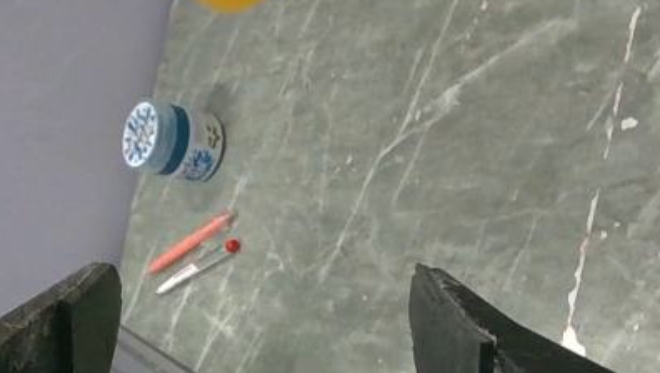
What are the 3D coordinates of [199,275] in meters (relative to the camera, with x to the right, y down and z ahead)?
(-0.120, 0.081, 0.656)

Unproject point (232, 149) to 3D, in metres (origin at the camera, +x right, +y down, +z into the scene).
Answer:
(-0.088, -0.033, 0.645)

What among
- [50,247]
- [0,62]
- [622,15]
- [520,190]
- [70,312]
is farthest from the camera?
[50,247]

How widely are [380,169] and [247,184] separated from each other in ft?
0.500

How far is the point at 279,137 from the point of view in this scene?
599mm

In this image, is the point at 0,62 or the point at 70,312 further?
the point at 0,62

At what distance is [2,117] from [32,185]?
0.074 m

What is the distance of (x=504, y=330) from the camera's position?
4.14 inches

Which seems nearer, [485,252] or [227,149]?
[485,252]

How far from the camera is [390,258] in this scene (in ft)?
1.620

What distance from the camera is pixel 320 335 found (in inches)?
20.93

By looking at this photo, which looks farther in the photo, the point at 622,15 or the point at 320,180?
the point at 320,180

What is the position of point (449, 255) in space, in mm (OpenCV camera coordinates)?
(75, 44, 461)

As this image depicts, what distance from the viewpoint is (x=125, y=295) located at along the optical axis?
74.5 cm

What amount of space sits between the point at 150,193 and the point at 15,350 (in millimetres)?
662

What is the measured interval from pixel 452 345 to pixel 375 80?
1.416 ft

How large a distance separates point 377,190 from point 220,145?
19.7 cm

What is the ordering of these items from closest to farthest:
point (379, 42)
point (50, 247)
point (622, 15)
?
point (622, 15) < point (379, 42) < point (50, 247)

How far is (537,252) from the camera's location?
1.366ft

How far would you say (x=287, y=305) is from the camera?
0.563 m

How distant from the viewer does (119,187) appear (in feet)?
2.537

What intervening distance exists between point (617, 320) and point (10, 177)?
1.863 feet

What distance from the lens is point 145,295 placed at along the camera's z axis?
720 mm
